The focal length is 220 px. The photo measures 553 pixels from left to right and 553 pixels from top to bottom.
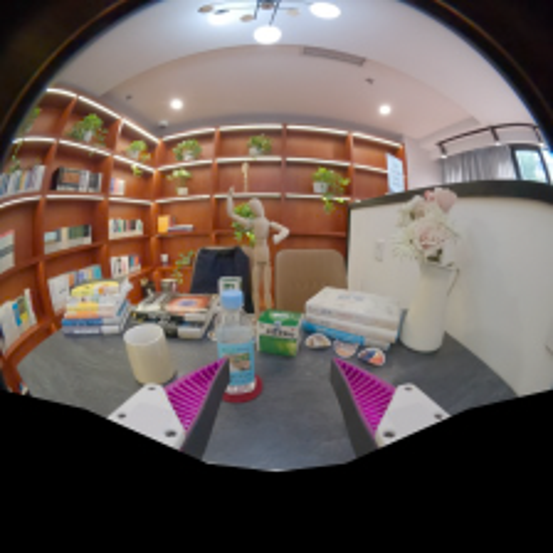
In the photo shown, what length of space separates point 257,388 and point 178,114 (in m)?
2.793

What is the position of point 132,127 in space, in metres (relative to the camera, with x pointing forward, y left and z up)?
(1.470, 1.600, 1.626)

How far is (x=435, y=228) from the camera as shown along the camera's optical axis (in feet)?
1.092

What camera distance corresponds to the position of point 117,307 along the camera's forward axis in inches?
19.01

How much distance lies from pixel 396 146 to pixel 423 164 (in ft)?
1.404

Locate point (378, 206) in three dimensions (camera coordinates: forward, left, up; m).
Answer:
(0.930, -0.492, 0.337)

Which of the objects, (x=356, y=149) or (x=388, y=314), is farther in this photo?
(x=356, y=149)

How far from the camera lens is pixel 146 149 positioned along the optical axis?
2.049 metres

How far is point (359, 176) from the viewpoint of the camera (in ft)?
7.680

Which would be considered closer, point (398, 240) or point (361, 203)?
point (398, 240)

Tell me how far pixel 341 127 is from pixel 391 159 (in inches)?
70.57

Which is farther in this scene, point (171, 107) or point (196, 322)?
point (171, 107)

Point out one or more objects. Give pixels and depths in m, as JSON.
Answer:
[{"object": "white cylindrical cup", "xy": [151, 354], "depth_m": 0.293}, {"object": "blue label", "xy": [240, 364], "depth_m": 0.296}, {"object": "white box", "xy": [351, 314], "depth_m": 0.472}, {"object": "grey table", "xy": [285, 425], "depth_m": 0.252}]

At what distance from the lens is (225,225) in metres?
2.456

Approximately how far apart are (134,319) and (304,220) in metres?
2.257

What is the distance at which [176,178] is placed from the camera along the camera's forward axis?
7.568 feet

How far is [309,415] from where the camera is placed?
0.270 m

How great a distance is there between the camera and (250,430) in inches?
9.43
